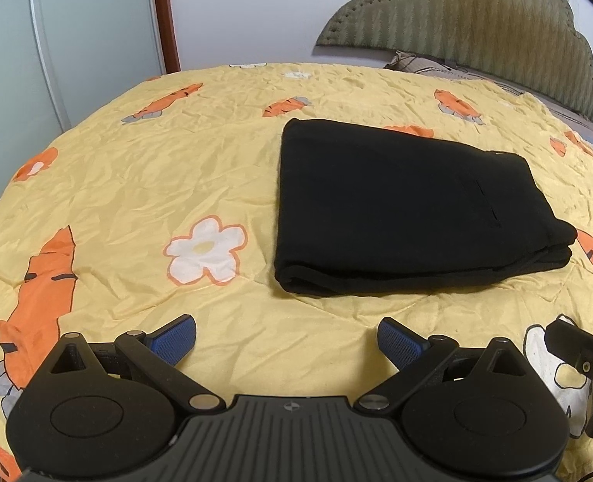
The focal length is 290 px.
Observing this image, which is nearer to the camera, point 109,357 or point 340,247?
point 109,357

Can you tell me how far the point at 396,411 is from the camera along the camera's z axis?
5.8 centimetres

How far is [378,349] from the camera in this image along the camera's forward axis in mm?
147

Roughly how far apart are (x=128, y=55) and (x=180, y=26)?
0.389 m

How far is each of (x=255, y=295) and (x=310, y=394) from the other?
0.070 m

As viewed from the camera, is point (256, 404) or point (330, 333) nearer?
point (256, 404)

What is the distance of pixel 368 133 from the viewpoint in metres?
0.288

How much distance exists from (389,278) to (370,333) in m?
0.037

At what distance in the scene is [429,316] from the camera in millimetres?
161

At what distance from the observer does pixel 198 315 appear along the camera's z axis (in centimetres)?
16.2

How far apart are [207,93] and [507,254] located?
0.539 m

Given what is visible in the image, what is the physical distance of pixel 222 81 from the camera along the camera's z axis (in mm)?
546

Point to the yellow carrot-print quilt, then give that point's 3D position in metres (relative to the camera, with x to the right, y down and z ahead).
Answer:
(139, 184), at (-0.165, -0.060, 0.267)

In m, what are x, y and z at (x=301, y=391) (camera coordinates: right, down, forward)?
(0.003, 0.076, 0.132)

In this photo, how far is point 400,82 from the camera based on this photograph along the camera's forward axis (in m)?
0.558

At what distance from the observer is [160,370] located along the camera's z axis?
0.070 meters

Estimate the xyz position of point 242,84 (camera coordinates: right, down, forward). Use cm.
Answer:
(-10.9, -32.0, 51.9)

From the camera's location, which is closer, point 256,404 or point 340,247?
point 256,404
